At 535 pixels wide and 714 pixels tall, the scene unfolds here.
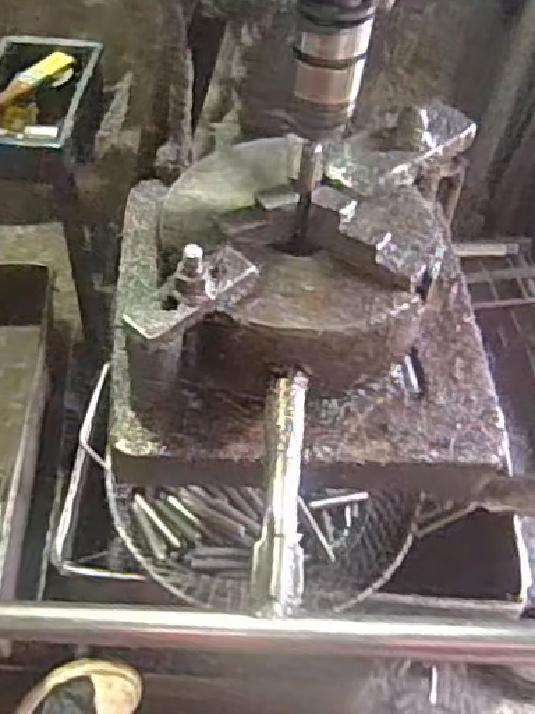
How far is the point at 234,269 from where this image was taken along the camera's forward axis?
1.694 ft

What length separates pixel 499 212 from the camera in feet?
4.688

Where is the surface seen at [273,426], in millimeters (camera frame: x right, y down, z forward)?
(3, 42, 511)

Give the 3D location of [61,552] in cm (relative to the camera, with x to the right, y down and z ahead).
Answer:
(-21.1, 20.0, 82.4)

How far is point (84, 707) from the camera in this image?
32.85 inches

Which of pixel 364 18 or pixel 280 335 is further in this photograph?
pixel 280 335

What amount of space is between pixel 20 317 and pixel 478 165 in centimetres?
80.6

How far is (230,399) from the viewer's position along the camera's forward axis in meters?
0.562

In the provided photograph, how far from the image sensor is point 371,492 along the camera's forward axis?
0.930 m

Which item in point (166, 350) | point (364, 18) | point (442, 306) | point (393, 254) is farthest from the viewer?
point (442, 306)

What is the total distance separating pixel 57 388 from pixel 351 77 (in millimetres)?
644

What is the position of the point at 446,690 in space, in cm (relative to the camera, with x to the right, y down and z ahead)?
(20.3, 38.4, 98.9)

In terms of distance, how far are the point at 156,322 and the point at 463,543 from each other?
846 millimetres

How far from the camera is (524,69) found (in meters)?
1.315

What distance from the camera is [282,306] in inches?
20.58

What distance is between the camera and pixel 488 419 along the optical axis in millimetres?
579

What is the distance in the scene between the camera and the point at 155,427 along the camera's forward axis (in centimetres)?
54.6

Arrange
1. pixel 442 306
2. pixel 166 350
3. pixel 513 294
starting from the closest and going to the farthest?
pixel 166 350 < pixel 442 306 < pixel 513 294

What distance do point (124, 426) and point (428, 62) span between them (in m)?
1.143

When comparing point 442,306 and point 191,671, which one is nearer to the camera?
point 442,306

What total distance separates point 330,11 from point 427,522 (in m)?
0.537

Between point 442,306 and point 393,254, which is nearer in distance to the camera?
point 393,254

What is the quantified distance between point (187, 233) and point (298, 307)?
100 millimetres
